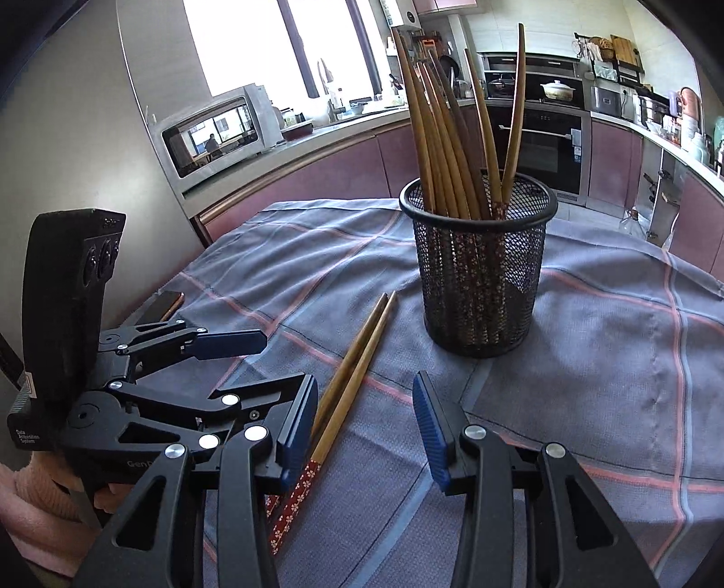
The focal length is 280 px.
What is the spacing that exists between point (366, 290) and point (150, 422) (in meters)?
0.199

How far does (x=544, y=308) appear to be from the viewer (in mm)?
181

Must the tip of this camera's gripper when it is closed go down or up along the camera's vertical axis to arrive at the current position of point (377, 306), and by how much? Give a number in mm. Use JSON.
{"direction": "up", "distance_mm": 42}

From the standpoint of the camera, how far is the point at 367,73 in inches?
64.54

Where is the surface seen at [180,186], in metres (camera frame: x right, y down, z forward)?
(-0.536, -0.372, 0.622)

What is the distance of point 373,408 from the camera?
16.3 cm

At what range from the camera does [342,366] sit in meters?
0.188

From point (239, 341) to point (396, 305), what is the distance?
124 mm

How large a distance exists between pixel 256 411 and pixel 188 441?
0.041 meters

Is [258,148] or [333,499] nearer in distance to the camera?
[333,499]

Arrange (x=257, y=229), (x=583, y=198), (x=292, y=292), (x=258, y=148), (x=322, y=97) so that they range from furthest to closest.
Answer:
(x=583, y=198) → (x=322, y=97) → (x=258, y=148) → (x=257, y=229) → (x=292, y=292)

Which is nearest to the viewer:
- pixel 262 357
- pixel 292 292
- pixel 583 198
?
pixel 262 357

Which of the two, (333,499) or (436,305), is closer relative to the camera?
(333,499)

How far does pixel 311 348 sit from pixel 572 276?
0.756ft

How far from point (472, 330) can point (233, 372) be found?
0.186 m

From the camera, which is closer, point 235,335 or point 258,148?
point 235,335

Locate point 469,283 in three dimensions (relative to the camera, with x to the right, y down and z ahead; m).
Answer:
(0.056, -0.016, 0.138)

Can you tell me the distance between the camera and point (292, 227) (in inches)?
14.97

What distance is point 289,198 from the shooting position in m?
0.716

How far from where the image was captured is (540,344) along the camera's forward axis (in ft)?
0.531

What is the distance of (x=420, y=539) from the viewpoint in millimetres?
101

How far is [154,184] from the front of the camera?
1.181 ft

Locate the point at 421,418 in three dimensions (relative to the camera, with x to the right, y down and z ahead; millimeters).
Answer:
(23, 41, 102)

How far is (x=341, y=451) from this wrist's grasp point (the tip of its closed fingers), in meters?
0.050

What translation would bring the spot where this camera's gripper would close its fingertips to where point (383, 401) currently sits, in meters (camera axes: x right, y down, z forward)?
(0.011, 0.018, 0.037)

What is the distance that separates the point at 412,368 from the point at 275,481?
4.99 inches

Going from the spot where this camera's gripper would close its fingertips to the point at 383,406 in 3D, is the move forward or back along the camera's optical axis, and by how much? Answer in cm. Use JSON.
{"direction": "forward", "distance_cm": 3.4}
